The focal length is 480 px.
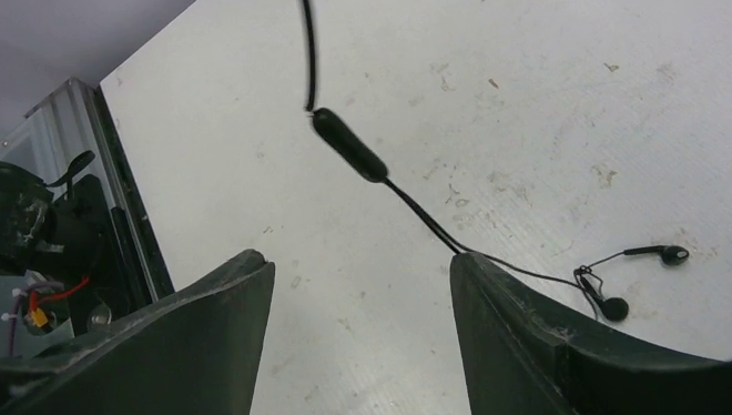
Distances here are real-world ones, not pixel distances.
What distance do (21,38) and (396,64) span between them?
0.492m

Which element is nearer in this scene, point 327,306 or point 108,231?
point 327,306

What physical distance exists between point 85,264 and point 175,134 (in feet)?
0.546

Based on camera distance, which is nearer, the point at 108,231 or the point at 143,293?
the point at 143,293

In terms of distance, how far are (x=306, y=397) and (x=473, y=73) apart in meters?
0.304

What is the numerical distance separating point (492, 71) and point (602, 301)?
211mm

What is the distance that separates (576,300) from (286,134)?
302mm

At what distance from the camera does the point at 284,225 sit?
1.439 ft

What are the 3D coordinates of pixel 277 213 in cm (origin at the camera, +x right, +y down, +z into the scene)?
(-8.2, 0.6, 44.7)

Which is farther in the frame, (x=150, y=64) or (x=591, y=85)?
(x=150, y=64)

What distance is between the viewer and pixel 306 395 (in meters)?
0.370

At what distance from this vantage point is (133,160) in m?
0.556

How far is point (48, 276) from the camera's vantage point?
1.588 ft

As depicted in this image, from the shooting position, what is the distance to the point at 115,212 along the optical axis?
527 millimetres

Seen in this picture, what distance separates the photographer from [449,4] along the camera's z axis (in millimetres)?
463

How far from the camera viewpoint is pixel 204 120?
0.534m

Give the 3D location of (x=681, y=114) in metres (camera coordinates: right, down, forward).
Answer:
(0.228, -0.067, 0.343)

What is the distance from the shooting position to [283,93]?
0.503m

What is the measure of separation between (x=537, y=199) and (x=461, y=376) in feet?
0.461

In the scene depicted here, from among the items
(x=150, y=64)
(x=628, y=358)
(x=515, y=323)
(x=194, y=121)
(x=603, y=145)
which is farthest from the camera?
(x=150, y=64)

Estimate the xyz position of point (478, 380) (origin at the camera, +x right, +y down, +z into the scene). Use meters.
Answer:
(0.028, 0.043, 0.119)

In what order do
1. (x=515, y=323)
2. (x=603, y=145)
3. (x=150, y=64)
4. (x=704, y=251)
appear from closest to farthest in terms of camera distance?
(x=515, y=323)
(x=704, y=251)
(x=603, y=145)
(x=150, y=64)

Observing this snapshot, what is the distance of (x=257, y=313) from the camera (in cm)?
13.8
